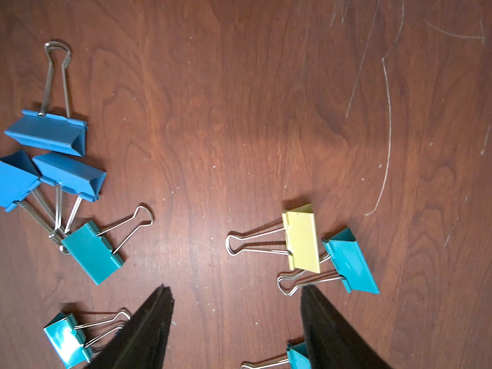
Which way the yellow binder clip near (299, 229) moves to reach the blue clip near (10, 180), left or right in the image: left.
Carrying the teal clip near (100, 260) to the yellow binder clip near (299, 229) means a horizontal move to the right in the frame.
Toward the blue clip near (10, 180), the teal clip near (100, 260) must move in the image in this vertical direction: up.
